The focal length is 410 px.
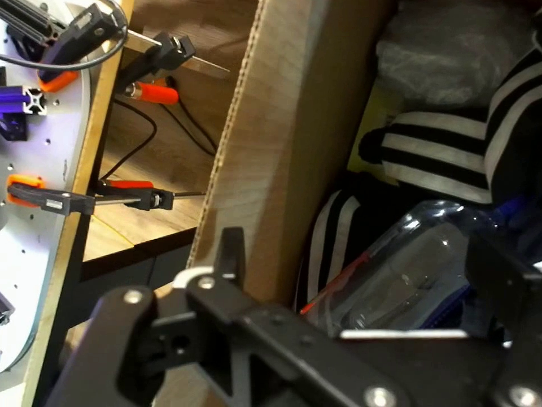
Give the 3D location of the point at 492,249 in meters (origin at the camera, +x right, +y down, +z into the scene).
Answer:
(0.076, 0.016, 0.141)

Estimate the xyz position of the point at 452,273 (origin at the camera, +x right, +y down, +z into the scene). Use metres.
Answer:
(0.107, 0.041, 0.242)

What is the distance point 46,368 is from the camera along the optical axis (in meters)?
0.500

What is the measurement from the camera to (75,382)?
0.082m

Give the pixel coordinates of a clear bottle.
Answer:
(414, 265)

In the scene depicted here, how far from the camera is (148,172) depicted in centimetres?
154.0

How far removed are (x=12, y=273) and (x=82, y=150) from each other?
0.161 metres

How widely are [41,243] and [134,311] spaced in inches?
15.43

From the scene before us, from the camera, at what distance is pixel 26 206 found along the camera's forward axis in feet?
1.400

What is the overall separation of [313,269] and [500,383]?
25.3 cm

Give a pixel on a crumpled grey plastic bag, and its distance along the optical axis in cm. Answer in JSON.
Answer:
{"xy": [453, 50], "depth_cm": 25.6}

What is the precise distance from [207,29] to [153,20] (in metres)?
0.231

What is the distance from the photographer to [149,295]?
0.109 metres

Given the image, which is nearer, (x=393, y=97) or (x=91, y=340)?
(x=91, y=340)

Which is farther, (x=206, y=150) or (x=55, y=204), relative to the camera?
(x=206, y=150)

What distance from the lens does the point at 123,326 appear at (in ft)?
0.319

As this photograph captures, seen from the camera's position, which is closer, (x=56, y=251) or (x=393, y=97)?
(x=393, y=97)

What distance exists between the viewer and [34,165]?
42.7 cm

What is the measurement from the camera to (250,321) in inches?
3.63
